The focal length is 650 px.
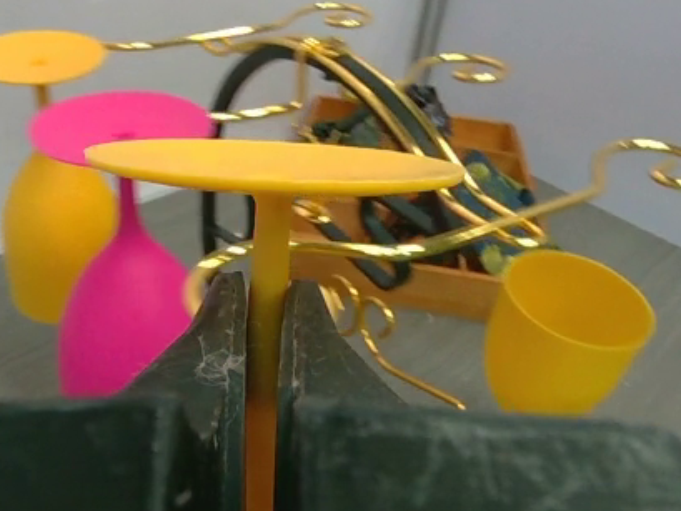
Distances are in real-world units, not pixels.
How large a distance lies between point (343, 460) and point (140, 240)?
0.890 ft

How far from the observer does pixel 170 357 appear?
96 mm

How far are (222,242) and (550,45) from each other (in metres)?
0.561

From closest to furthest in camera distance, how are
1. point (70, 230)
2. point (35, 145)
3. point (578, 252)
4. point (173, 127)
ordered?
1. point (35, 145)
2. point (173, 127)
3. point (70, 230)
4. point (578, 252)

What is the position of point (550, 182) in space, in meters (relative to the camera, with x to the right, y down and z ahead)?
(0.279, -0.099, 0.902)

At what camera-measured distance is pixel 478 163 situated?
2.183ft

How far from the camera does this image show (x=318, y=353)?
100 mm

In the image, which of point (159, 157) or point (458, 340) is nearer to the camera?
point (159, 157)

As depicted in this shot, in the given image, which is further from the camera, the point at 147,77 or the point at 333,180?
the point at 147,77

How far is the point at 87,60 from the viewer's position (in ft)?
1.114

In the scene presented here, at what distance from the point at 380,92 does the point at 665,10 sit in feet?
1.969

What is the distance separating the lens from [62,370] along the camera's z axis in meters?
0.308

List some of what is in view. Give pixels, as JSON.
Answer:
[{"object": "wine glass", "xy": [272, 165]}]

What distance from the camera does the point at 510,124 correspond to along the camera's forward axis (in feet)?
2.820

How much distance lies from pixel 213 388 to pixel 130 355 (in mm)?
223

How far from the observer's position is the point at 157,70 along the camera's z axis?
651 millimetres

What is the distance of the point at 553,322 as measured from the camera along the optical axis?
441mm

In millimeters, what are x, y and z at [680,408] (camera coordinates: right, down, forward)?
(273, 123, 562)
